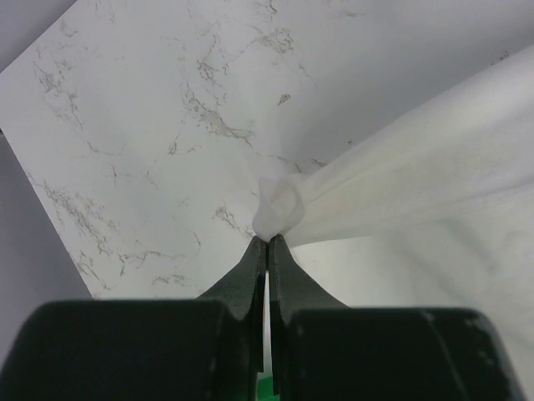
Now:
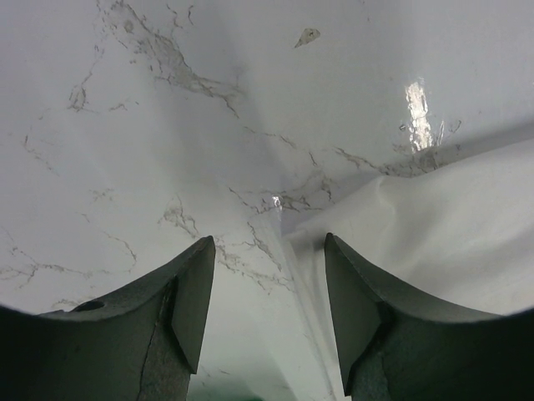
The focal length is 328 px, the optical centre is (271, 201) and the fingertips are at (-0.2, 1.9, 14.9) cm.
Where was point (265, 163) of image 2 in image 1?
[270, 172]
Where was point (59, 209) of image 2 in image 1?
[160, 213]
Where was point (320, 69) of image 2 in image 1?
[293, 115]
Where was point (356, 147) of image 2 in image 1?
[323, 157]
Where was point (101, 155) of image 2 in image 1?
[183, 178]
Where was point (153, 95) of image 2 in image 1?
[208, 141]
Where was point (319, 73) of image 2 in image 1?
[293, 117]
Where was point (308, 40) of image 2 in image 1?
[284, 100]
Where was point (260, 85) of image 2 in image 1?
[262, 128]
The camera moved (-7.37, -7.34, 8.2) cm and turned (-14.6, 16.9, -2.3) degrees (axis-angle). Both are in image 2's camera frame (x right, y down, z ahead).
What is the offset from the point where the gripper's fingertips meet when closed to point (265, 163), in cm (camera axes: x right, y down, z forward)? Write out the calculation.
Match in image 1: (270, 172)
Lens distortion: small
Corrected for the turn = (270, 172) rotated by (14.6, -16.9, 2.3) degrees = (170, 78)
Parallax in x = 170 - 265 = -95 px
Pixels from centre = 170 - 271 = -101 px
Depth = (focal length * move right - pixels from centre * move ahead) / parallax = (328 * (-7.37) - (-101) * 8.2) / (-95) = (-2417.36 - (-828.2)) / (-95) = -1589.16 / (-95) = 16.7 cm
Right of the camera = (x - centre x) * depth / focal length = (265 - 271) * 16.7 / 328 = -0.3 cm
Down from the camera = (y - centre y) * depth / focal length = (163 - 201) * 16.7 / 328 = -1.9 cm
From the fingertips = (right, down, depth) - fingertips = (-0.3, -1.9, 16.7) - (-0.2, 1.9, 14.9) = (-0.1, -3.8, 1.8) cm
Between the fingers? no
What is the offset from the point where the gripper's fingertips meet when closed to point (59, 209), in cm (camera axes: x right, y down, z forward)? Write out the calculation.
Match in image 1: (160, 213)
Lens distortion: small
Corrected for the turn = (160, 213) rotated by (14.6, -16.9, 2.3) degrees = (32, 115)
Parallax in y = 115 - 209 = -94 px
Pixels from centre = 115 - 201 = -86 px
Depth = (focal length * move down - pixels from centre * move ahead) / parallax = (328 * (-7.34) - (-86) * 8.2) / (-94) = (-2407.52 - (-705.2)) / (-94) = -1702.32 / (-94) = 18.1 cm
Right of the camera ~ -11.9 cm
Down from the camera ~ 0.4 cm
From the fingertips = (right, down, depth) - fingertips = (-11.9, 0.4, 18.1) - (-0.2, 1.9, 14.9) = (-11.7, -1.5, 3.2) cm
Between the fingers? no
